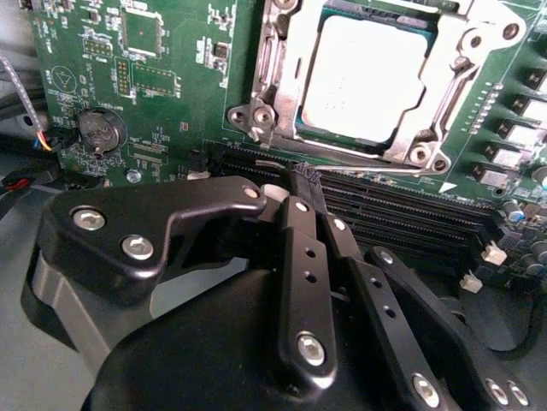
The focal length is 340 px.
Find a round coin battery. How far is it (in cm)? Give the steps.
Pixel: (103, 130)
Endpoints: (80, 136), (125, 125)
Apparent size = sqrt((125 - 80)^2 + (136 - 125)^2) = 46 px
Physical size: about 2.4 cm
Distance from the camera = focal length * physical size / apparent size = 340 * 2.4 / 46 = 17.7 cm
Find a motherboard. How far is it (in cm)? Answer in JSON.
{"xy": [172, 51], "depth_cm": 14.3}
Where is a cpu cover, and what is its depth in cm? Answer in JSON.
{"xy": [278, 60], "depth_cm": 13.3}
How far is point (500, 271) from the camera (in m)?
0.183
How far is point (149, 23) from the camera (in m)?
0.138
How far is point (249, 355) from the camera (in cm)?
6.5
